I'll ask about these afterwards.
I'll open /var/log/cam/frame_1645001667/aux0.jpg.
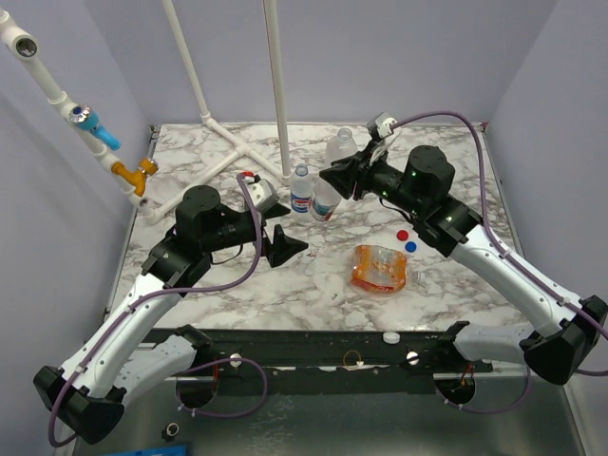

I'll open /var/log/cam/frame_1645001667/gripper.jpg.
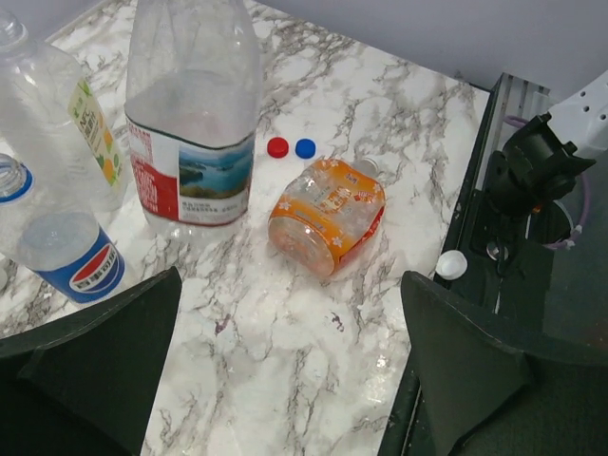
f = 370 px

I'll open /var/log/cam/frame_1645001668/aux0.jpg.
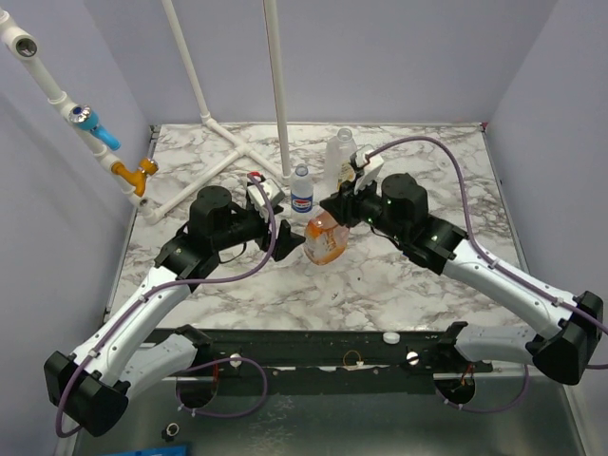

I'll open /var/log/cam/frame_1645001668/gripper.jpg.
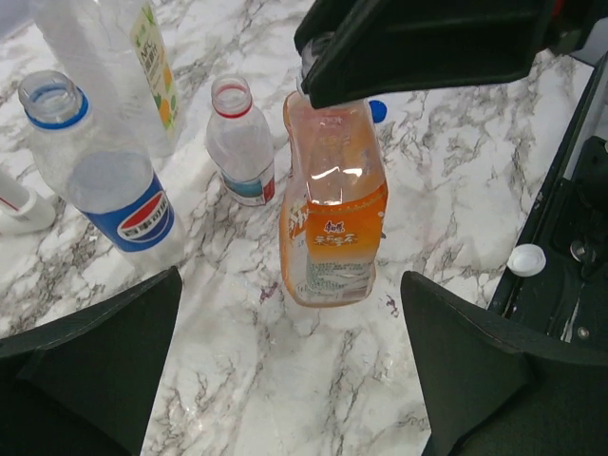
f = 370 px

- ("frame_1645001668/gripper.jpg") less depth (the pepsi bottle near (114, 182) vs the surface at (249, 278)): the pepsi bottle near (114, 182)
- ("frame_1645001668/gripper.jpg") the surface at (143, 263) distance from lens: 36 centimetres
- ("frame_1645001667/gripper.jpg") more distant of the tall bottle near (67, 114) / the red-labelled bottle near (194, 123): the tall bottle
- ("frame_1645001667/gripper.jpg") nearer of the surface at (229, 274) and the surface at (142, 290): the surface at (142, 290)
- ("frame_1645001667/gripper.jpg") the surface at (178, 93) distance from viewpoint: 16 centimetres
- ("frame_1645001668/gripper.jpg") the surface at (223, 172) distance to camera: 35 centimetres
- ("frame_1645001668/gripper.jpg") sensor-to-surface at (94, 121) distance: 21 centimetres
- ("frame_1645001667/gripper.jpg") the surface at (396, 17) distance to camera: 70 centimetres
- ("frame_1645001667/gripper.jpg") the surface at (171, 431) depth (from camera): 37 centimetres
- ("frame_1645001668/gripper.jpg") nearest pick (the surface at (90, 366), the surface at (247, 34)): the surface at (90, 366)
